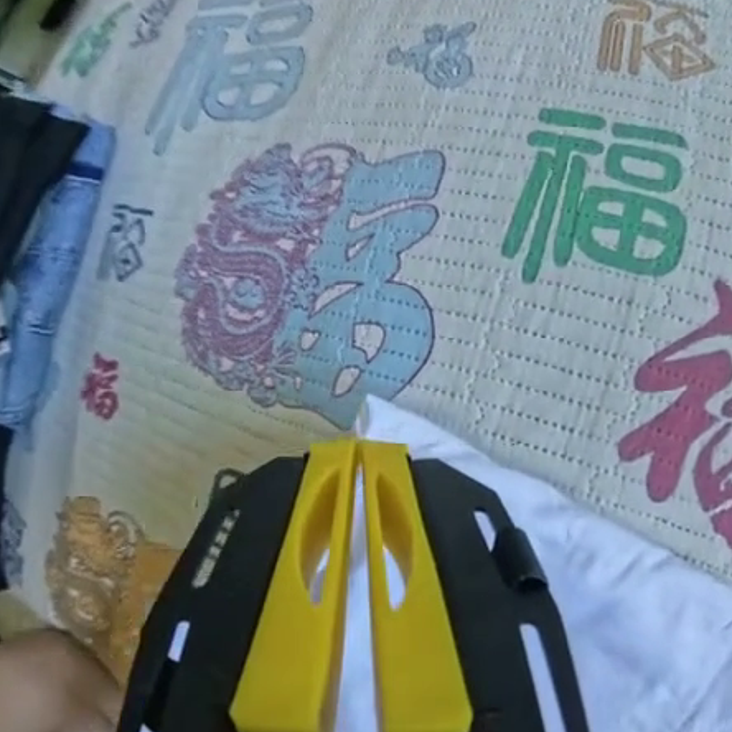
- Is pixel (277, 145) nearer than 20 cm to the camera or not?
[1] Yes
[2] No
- 2
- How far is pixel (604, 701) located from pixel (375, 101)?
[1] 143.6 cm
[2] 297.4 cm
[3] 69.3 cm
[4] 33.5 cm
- 4
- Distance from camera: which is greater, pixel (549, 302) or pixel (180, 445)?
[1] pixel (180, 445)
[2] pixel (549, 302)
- 1
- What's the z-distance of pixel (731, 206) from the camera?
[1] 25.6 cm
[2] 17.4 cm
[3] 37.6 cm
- 2
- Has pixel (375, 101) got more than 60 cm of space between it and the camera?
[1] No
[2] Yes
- 1
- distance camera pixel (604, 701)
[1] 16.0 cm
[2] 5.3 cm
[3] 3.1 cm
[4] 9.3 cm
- 1
